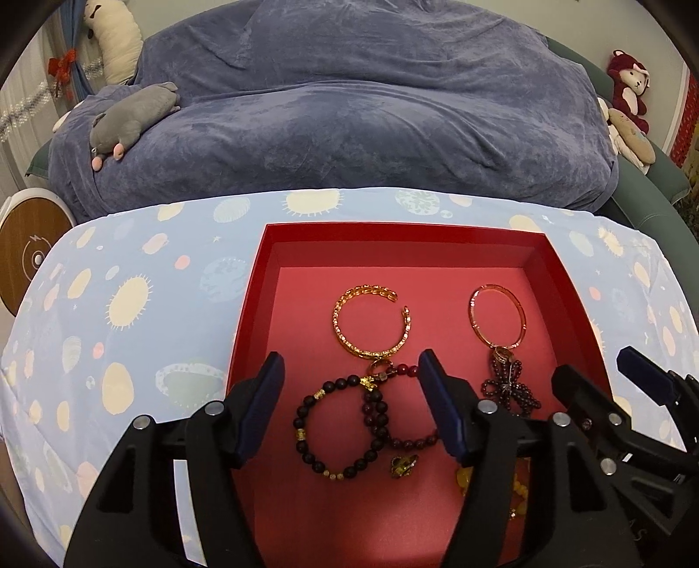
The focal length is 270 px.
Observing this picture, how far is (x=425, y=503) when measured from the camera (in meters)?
0.119

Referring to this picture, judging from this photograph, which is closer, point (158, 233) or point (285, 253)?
point (285, 253)

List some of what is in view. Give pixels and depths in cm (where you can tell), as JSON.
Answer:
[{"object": "thin rose-gold bangle", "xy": [498, 315]}, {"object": "blue-grey blanket", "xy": [350, 109], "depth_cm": 60.9}, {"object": "grey plush", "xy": [131, 118]}, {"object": "red box", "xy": [258, 280], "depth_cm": 17.1}, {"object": "light blue planet-print cloth", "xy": [122, 306], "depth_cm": 20.2}, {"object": "gold open bangle", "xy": [371, 321]}]

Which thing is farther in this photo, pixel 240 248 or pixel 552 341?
pixel 240 248

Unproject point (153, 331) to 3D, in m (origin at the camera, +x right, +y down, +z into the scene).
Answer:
(-0.173, 0.042, 0.189)

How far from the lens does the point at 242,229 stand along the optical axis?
26.1 cm

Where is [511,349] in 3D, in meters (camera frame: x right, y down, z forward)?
(0.128, 0.052, 0.180)

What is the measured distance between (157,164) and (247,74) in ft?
1.800

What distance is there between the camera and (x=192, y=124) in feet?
2.027

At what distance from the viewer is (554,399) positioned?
151 millimetres

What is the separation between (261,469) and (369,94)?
87.8 cm

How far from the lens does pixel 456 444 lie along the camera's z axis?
0.213 ft

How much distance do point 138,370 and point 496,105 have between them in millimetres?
1148

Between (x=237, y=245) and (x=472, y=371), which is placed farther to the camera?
(x=237, y=245)

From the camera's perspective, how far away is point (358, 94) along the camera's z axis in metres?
0.666

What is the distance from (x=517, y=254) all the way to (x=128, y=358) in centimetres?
36.7

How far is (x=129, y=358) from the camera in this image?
0.171 meters

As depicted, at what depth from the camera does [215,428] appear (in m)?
0.064
